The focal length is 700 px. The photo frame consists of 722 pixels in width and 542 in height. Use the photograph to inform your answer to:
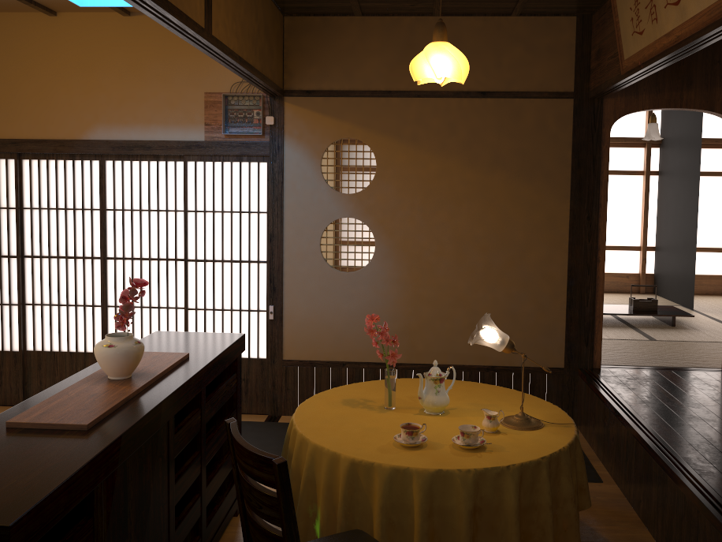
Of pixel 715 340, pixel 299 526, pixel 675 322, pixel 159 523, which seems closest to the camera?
pixel 159 523

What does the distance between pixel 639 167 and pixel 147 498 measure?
12644mm

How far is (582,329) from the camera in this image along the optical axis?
17.1ft

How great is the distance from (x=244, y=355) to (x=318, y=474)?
444cm

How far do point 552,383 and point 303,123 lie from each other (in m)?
2.71

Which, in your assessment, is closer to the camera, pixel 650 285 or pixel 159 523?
pixel 159 523

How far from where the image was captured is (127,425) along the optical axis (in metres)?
2.30

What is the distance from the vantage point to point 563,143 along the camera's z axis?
5.09 meters

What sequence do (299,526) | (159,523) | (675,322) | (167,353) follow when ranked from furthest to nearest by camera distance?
(675,322) → (167,353) → (299,526) → (159,523)

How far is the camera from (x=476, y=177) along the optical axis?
16.9ft

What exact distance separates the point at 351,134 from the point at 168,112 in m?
1.40

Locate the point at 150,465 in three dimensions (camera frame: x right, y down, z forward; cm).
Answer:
(-75, 69, 252)

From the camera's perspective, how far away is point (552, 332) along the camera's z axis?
5.25 metres

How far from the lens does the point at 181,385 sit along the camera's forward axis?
2.77 m

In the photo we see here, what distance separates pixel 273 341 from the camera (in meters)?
5.42

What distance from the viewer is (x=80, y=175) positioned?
761 centimetres

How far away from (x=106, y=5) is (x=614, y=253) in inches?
450

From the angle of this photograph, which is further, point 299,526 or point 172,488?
point 299,526

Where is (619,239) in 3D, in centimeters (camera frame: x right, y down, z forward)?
(498, -61, 1333)

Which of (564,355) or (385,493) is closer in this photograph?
(385,493)

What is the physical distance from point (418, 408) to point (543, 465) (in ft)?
2.54

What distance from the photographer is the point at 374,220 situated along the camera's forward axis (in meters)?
5.26

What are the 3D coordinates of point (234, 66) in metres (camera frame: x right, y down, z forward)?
(-0.72, -1.17, 3.98)
